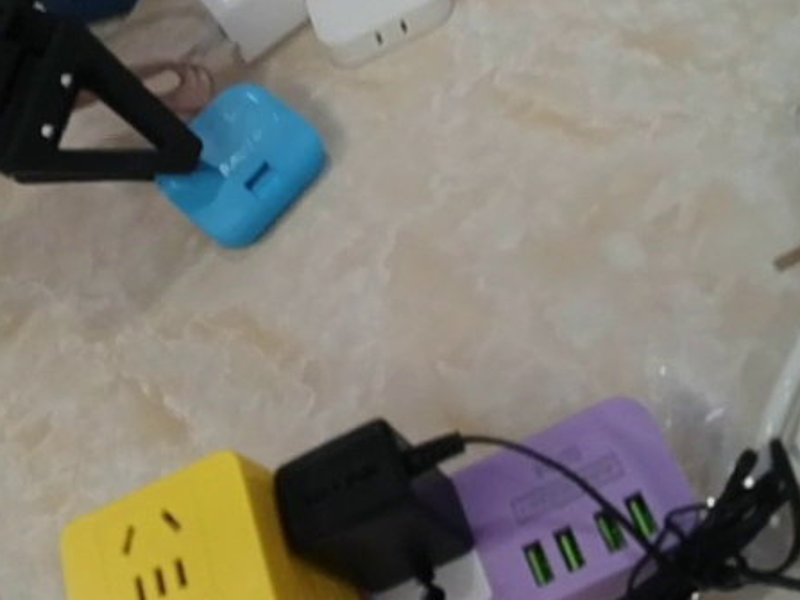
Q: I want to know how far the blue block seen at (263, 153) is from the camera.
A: Roughly 15.2 in.
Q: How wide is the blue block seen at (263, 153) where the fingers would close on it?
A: I'd estimate 2.5 in.
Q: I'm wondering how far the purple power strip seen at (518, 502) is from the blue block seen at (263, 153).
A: I get 7.8 in.
